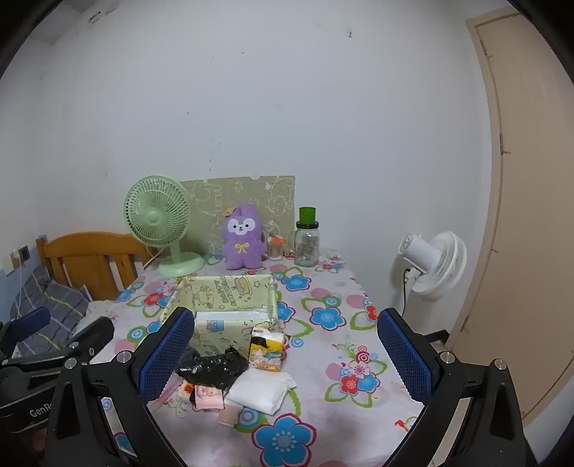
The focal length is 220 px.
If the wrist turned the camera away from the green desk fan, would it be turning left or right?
Right.

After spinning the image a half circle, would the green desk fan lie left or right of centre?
Right.

